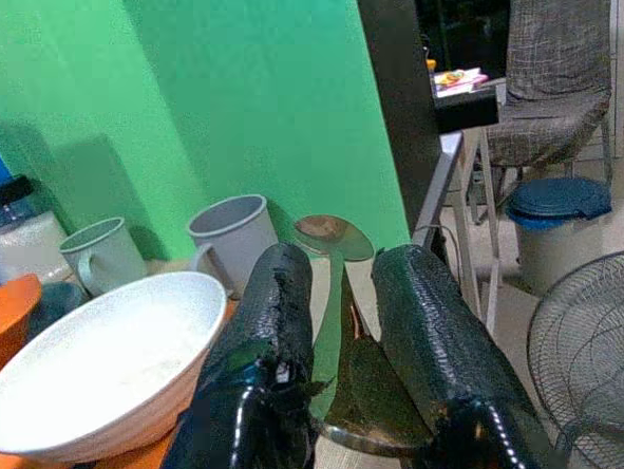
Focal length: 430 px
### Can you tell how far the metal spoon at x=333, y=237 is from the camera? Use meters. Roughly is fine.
0.13 meters.

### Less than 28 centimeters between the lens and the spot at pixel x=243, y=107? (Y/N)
N.

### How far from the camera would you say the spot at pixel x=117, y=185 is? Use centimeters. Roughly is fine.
53 centimeters.

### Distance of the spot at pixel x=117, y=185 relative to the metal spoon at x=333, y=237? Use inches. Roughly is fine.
19 inches.

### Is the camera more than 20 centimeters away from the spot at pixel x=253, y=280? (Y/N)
N.

